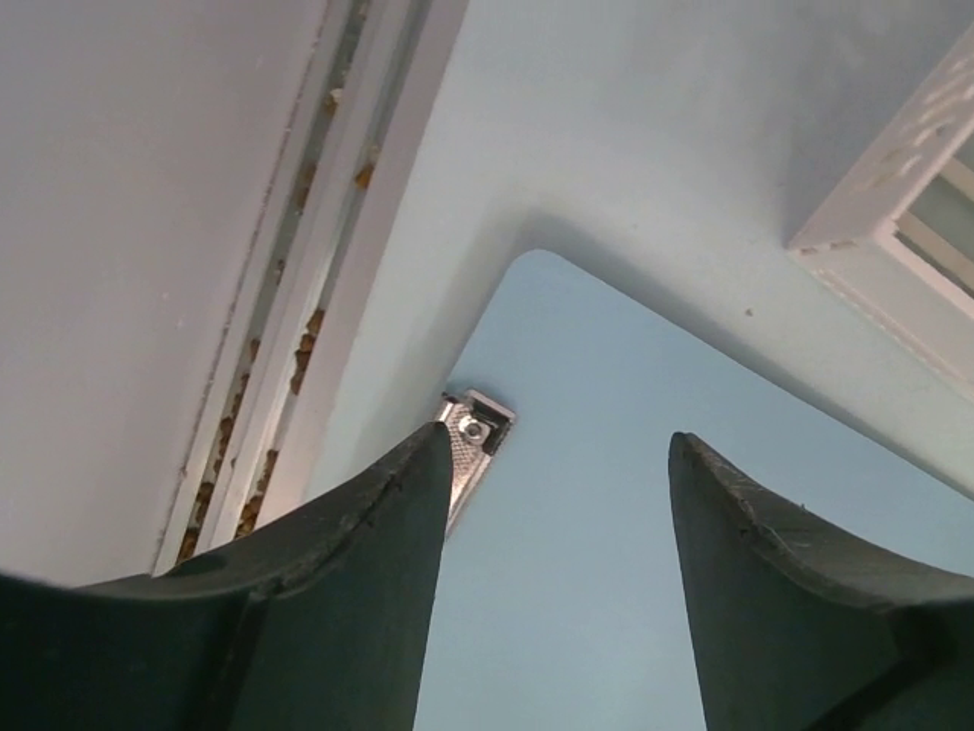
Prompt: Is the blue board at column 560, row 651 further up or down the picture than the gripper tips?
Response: down

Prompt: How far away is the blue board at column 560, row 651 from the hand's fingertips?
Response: 16.0 cm

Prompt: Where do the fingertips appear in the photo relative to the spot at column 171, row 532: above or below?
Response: above

